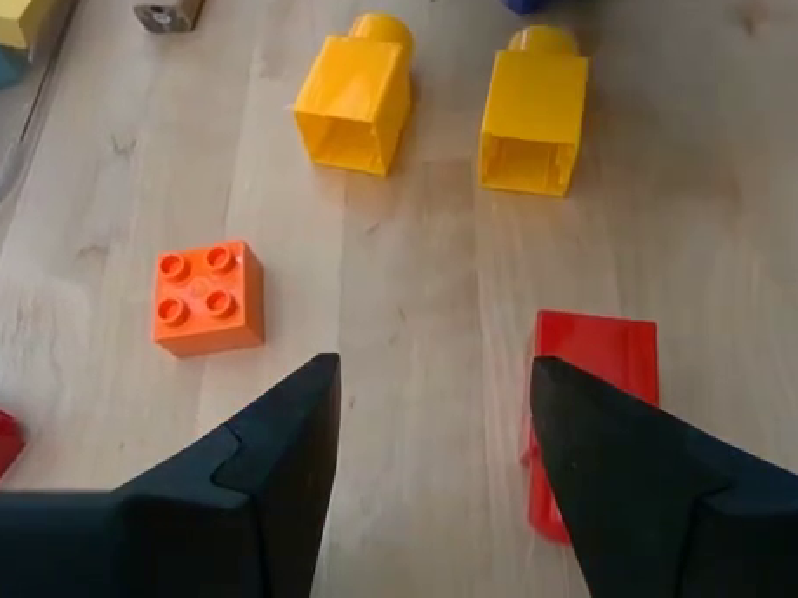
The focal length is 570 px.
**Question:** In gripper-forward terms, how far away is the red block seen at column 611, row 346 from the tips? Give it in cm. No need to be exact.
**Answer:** 4 centimeters

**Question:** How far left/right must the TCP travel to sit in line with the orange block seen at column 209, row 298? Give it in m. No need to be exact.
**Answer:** 0.07 meters left

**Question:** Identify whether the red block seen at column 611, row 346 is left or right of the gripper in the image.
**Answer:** right

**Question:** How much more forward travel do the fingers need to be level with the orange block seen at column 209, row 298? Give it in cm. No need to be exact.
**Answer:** 7 centimeters

